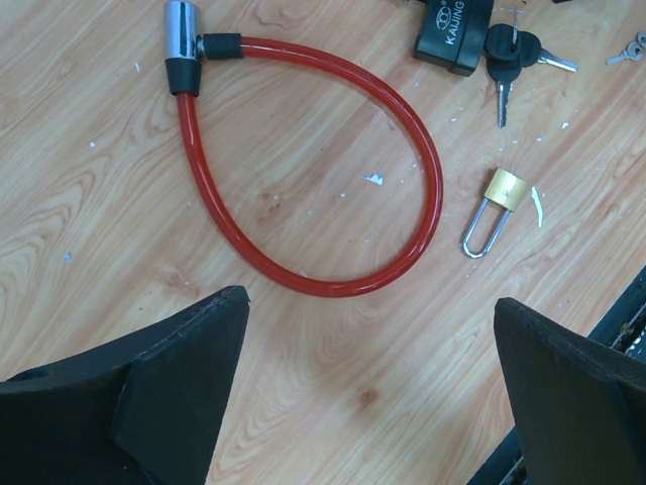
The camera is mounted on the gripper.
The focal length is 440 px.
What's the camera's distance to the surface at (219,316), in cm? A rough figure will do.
~13 cm.
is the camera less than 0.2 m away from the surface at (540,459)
Yes.
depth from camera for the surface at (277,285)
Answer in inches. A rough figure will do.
~13 in.
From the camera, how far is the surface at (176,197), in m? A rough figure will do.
~0.34 m.
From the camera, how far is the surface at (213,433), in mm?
~126 mm.
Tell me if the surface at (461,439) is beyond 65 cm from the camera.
No.
